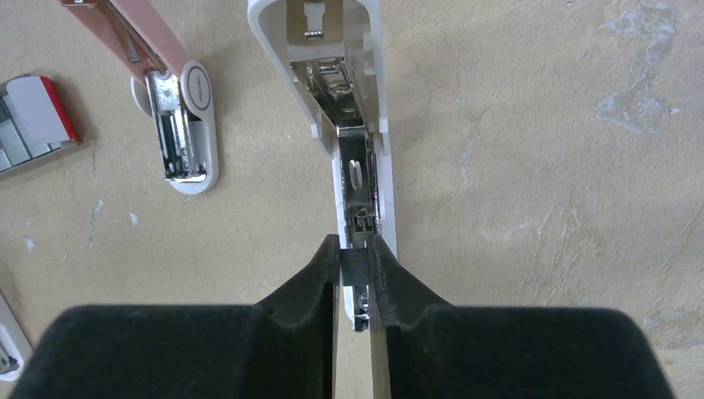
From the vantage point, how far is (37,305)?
224 millimetres

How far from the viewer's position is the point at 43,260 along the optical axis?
0.217 meters

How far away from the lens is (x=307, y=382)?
0.060m

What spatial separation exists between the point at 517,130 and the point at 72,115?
0.239m

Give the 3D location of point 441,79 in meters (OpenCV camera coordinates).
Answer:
(0.040, -0.062, 0.177)

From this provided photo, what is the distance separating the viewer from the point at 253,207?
0.650 feet

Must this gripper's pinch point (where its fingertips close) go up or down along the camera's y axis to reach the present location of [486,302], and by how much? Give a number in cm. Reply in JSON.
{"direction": "down", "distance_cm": 3.7}

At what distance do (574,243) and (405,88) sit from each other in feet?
0.388

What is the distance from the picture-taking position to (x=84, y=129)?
19.9 cm

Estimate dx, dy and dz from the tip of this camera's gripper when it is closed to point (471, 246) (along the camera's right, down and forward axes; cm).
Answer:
(6.2, 0.7, 4.1)

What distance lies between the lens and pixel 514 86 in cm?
17.4

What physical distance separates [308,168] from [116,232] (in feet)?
0.399

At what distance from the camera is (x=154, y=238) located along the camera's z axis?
20.7 cm

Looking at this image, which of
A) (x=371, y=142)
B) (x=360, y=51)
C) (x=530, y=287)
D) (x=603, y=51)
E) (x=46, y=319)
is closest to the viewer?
(x=360, y=51)

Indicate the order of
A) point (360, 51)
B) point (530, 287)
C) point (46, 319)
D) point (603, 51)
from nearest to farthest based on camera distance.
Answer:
point (360, 51), point (603, 51), point (530, 287), point (46, 319)

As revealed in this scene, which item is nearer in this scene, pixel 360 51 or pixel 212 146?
pixel 360 51

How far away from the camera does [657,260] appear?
0.184 meters

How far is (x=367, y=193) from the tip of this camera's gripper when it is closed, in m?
0.021

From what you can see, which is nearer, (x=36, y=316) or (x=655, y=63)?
(x=655, y=63)

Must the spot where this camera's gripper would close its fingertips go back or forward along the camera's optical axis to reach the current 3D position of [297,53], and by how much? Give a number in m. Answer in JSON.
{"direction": "back", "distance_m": 0.071}

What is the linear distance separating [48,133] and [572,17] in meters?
0.268

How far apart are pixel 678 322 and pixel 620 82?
0.426 feet

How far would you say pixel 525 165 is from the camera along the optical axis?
181mm

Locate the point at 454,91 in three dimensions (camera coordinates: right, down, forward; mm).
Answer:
(47, -56, 177)

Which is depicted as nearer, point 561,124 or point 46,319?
point 561,124

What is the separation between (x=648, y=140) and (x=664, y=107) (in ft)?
0.054

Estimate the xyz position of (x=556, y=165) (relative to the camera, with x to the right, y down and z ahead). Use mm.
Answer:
(99, -20, 179)
